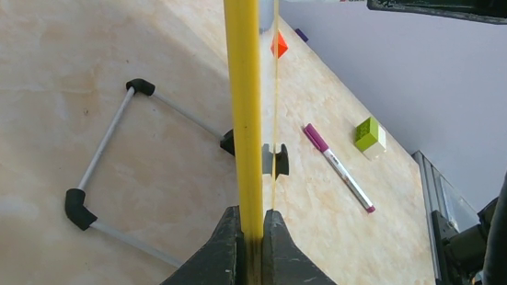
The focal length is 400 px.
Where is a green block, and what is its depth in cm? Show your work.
Position in the image: (367, 131)
Opposite edges: (354, 144), (378, 125)
Apparent size = √((378 − 354)² + (144 − 125)²) = 31 px
Physical size ≈ 5.1 cm
Depth = focal length × physical size ÷ apparent size = 400 × 5.1 ÷ 31 = 65.8 cm
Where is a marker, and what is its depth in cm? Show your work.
Position in the image: (310, 131)
Opposite edges: (305, 126), (372, 211)
Apparent size = √((372 − 305)² + (211 − 126)²) = 108 px
Physical size ≈ 14.2 cm
Depth = focal length × physical size ÷ apparent size = 400 × 14.2 ÷ 108 = 52.6 cm
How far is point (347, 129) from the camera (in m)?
0.646
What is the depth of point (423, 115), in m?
0.834
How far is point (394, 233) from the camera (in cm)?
53.9
